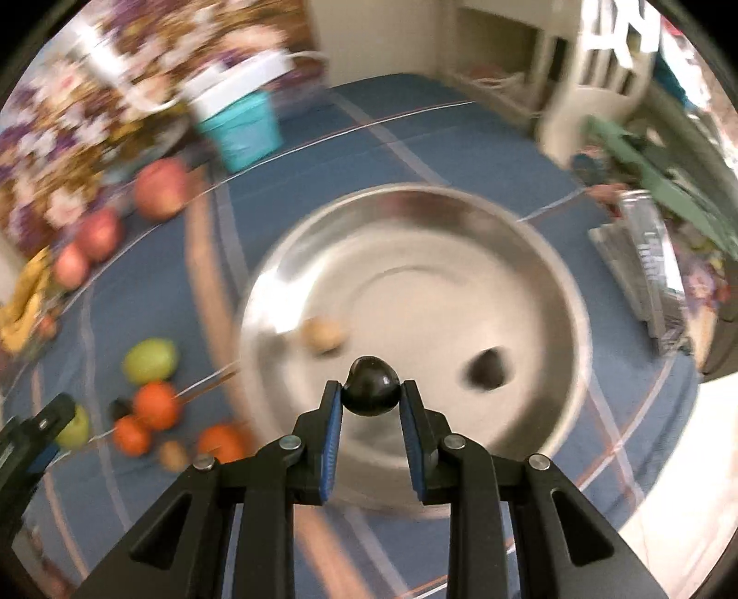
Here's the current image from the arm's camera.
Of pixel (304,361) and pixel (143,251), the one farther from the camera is pixel (143,251).
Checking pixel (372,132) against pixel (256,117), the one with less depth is pixel (256,117).
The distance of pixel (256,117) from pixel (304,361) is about 27 cm.
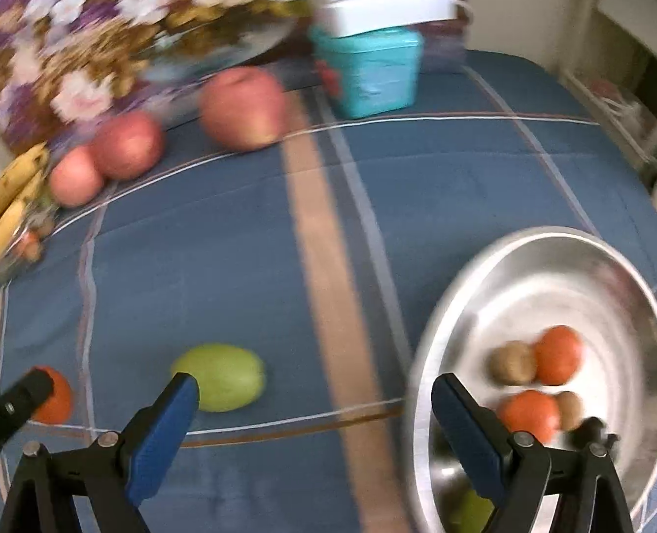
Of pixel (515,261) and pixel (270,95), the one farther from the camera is pixel (270,95).
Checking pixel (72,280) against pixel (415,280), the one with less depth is pixel (415,280).
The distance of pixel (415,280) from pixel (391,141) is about 13 cm.
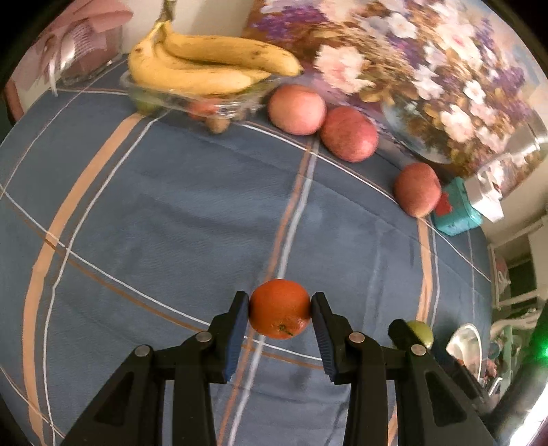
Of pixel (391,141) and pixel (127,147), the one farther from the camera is pixel (391,141).
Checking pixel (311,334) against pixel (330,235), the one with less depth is pixel (311,334).
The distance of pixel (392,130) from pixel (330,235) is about 21 cm.
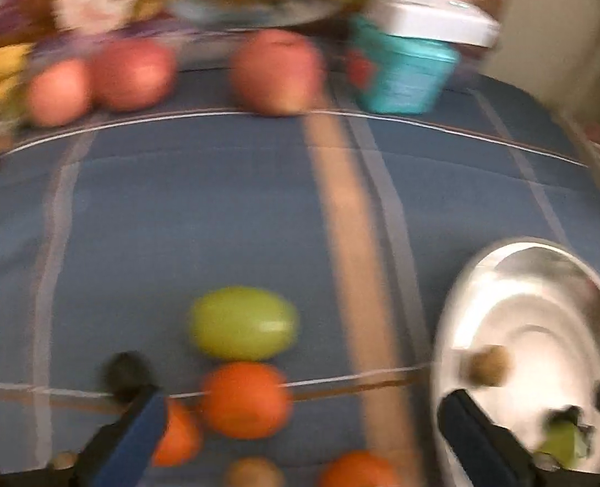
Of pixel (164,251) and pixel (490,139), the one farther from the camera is pixel (490,139).
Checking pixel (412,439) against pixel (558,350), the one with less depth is pixel (412,439).
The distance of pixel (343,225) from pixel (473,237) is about 11 cm.
